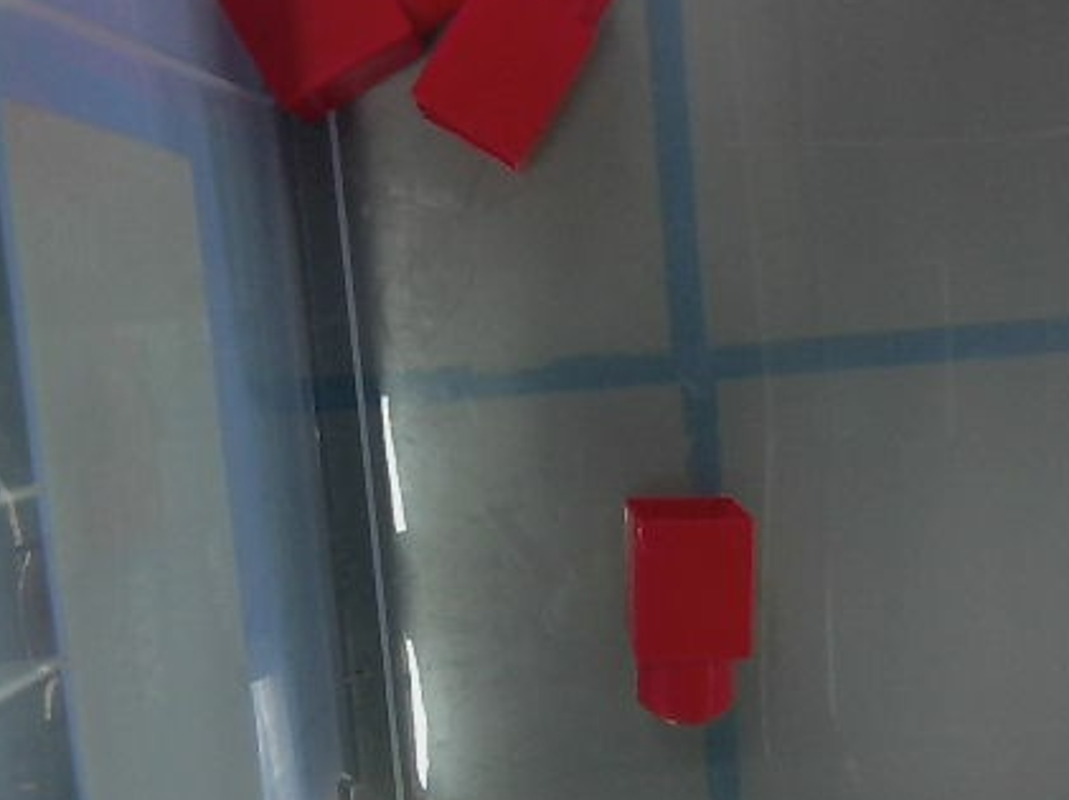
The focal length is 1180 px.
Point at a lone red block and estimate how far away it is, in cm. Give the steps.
Pixel: (691, 600)
Edge pixels: (630, 610), (755, 610)
Apparent span = 755 - 630 = 125 px
Real span ≈ 3.2 cm
Depth = focal length × real span / apparent span = 1180 × 3.2 / 125 = 30.2 cm
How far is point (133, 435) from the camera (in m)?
0.220
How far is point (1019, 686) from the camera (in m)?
0.346
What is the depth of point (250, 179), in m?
0.296
